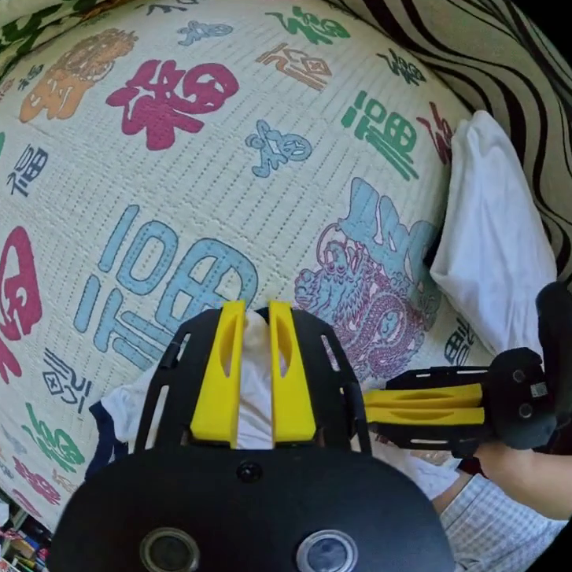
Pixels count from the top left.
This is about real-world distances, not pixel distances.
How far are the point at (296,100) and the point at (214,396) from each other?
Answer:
It comes to 20.8 centimetres.
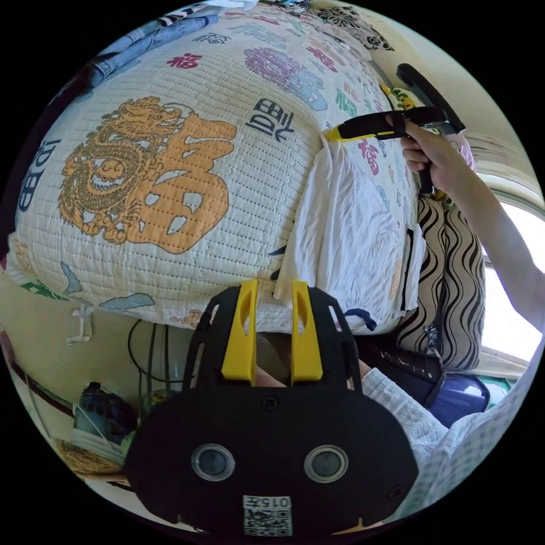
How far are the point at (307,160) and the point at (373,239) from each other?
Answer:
It comes to 19.0 centimetres.
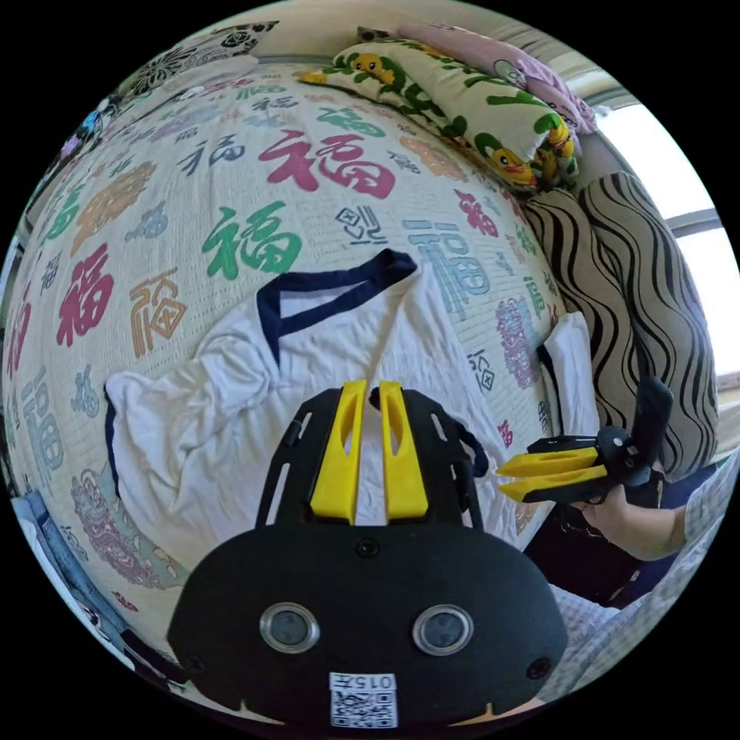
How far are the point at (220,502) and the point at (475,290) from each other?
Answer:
It comes to 35.5 centimetres.
